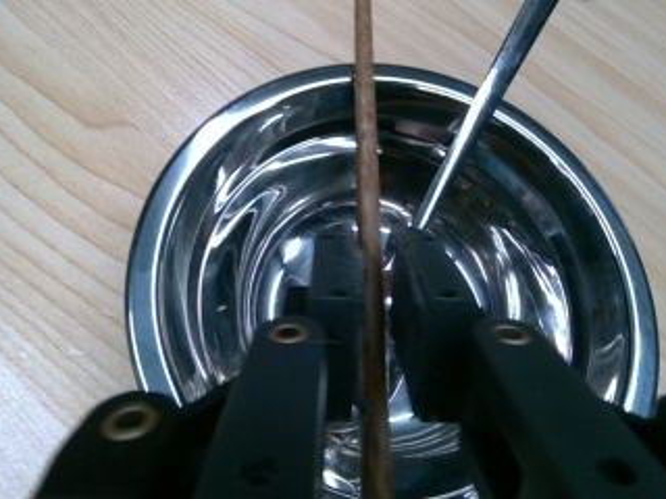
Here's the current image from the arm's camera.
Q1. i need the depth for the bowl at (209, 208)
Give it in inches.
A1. 4.9 inches.

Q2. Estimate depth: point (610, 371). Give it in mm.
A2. 120 millimeters.

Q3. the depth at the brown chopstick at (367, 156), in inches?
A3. 4.4 inches.

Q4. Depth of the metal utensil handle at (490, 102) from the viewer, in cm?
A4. 14.0 centimeters.

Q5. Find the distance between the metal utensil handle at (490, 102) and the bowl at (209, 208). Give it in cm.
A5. 9.1 centimeters.

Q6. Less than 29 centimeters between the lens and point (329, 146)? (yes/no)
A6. Yes.

